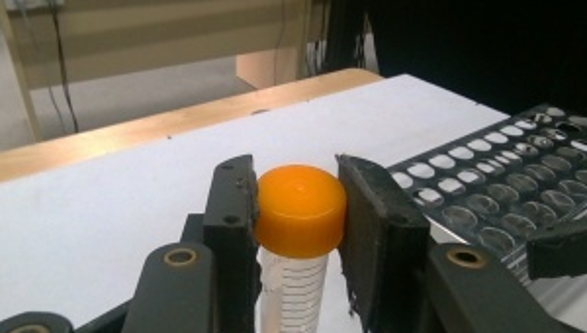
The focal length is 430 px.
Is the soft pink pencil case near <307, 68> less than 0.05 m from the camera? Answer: I don't see the soft pink pencil case anywhere in the frame.
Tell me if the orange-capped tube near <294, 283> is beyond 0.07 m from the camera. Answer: yes
